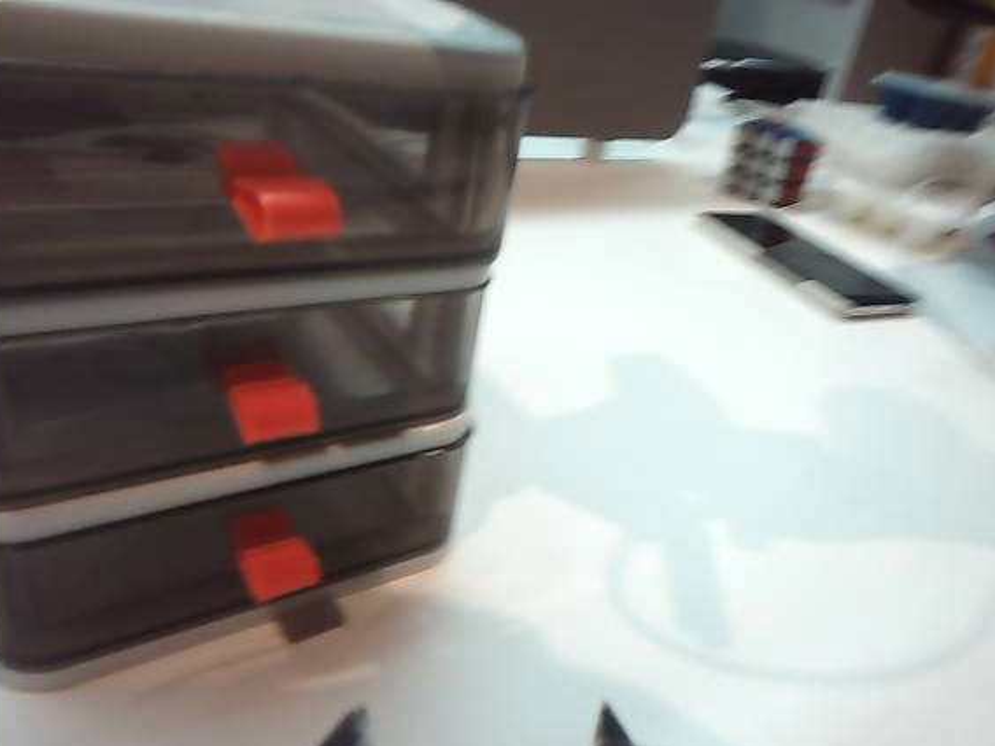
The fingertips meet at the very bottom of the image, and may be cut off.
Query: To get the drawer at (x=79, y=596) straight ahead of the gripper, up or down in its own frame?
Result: Down.
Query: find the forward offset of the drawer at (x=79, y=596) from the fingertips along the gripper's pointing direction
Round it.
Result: 8 cm.
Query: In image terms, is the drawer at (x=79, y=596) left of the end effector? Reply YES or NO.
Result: YES.
